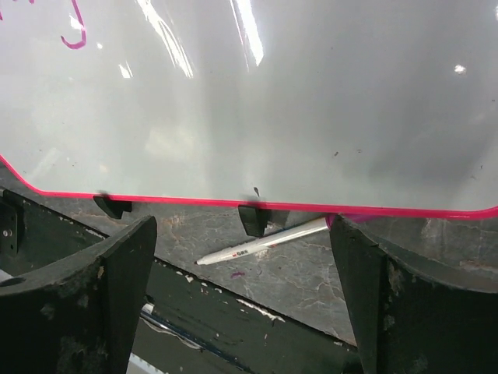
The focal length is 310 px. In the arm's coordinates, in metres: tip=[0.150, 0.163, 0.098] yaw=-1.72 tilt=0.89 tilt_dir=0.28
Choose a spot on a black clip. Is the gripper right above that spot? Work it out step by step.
Black clip: pixel (250, 218)
Where the gripper would land: (283, 207)
Error right in the picture ≈ -0.024 m
Error up in the picture ≈ -0.010 m
Picture right, in the arm's axes = (cos(yaw), sin(yaw)) = (cos(-1.72), sin(-1.72)) = (-0.149, -0.989)
Picture up, in the arm's axes = (-sin(yaw), cos(yaw)) = (0.989, -0.149)
Move = error right × picture right + error up × picture up = -0.024 × (-0.149, -0.989) + (-0.010) × (0.989, -0.149) = (-0.006, 0.025) m
Goal = tip + move = (0.150, 0.163) + (-0.006, 0.025) = (0.144, 0.188) m
Distance to move = √((-0.006)² + 0.025²) = 0.026 m
Lined up (within 0.02 m)? 0.026 ≥ 0.02, so no
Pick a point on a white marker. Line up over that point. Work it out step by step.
White marker: pixel (264, 243)
Where the gripper would land: (283, 207)
Error right in the picture ≈ -0.024 m
Error up in the picture ≈ -0.034 m
Picture right, in the arm's axes = (cos(yaw), sin(yaw)) = (cos(-1.72), sin(-1.72)) = (-0.149, -0.989)
Picture up, in the arm's axes = (-sin(yaw), cos(yaw)) = (0.989, -0.149)
Move = error right × picture right + error up × picture up = -0.024 × (-0.149, -0.989) + (-0.034) × (0.989, -0.149) = (-0.030, 0.029) m
Goal = tip + move = (0.150, 0.163) + (-0.030, 0.029) = (0.120, 0.192) m
Distance to move = √((-0.030)² + 0.029²) = 0.042 m
Lined up before the move (within 0.02 m)? 0.042 ≥ 0.02, so no
